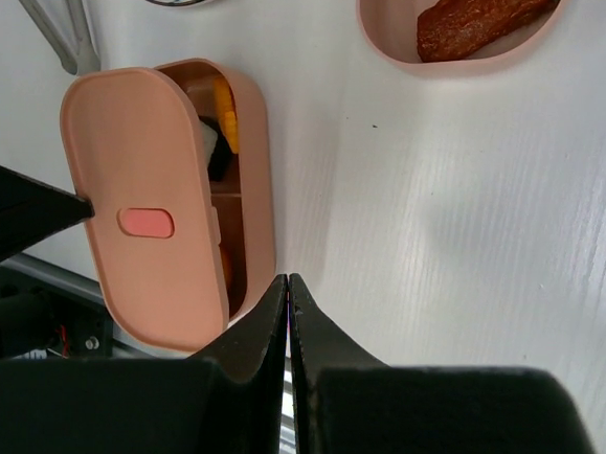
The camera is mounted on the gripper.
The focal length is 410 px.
> which one is more distant the surface at [82, 269] or the surface at [566, 129]
surface at [82, 269]
> Give me the range from the camera to the surface at [580, 149]. Measure in millimeters.
223
> Is the surface at [328, 155] or the surface at [38, 14] the nearer one?
surface at [328, 155]
> What's the camera depth reading for the surface at [20, 5]? Measure in millimeters.
408
> How far is the surface at [46, 108] from where the picture was taken? Measure in millimeters.
412
